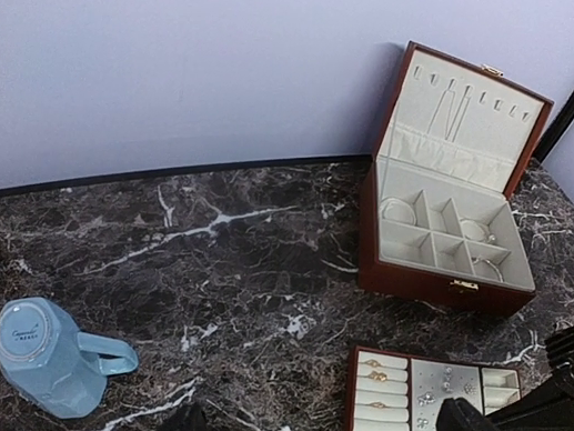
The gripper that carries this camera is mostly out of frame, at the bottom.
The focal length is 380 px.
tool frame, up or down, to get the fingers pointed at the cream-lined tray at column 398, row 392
down

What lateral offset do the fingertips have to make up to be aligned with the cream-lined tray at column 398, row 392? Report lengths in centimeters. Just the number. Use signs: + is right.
7.8

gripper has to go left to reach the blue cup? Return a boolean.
True

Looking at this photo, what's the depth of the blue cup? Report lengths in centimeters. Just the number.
21.7

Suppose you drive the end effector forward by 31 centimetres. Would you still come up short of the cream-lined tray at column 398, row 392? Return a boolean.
False

